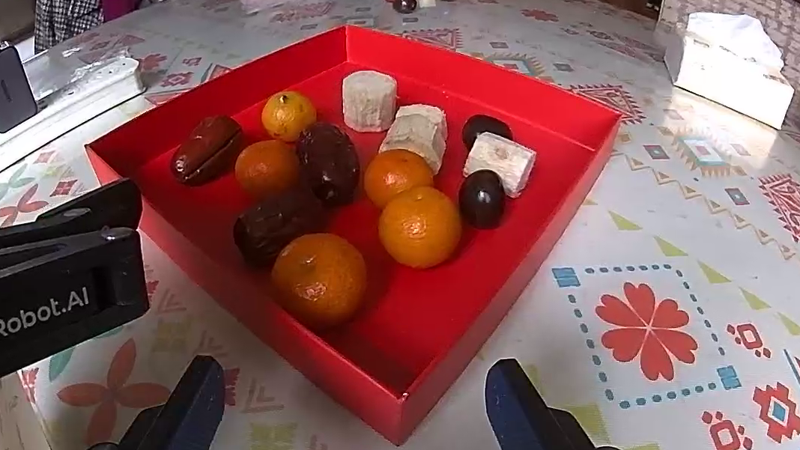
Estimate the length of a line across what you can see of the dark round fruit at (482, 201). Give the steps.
True size ≈ 2.8 cm
Edge pixels: (482, 170), (482, 228)
Apparent size = 228 - 170 = 58 px
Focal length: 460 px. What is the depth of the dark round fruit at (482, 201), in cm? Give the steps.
Depth = focal length × true size / apparent size = 460 × 2.8 / 58 = 22.2 cm
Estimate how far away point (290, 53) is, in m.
0.329
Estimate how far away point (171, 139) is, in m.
0.285
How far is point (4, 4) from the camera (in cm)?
323.3
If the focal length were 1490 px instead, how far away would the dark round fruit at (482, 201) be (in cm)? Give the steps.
Depth = focal length × true size / apparent size = 1490 × 2.8 / 58 = 71.9 cm
